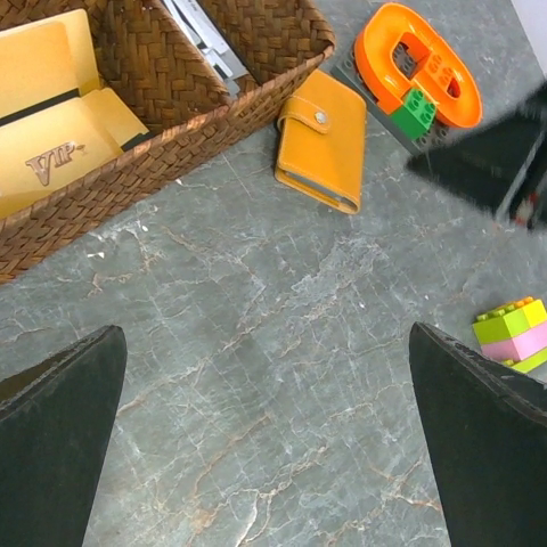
sideways offset the card holder @ column 323, row 113 vs gripper
[m] Return JSON. Use signs: + is left.
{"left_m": -0.042}
What lateral offset do the fingertips have to make up to be aligned with the small green brick @ column 414, row 116? [m] Return JSON. Count left as positive.
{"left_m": -0.126}
How deep is the small green brick @ column 414, row 116 relative to the fingertips, in the gripper's pointing direction? [m] Return JSON.
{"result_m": 0.293}
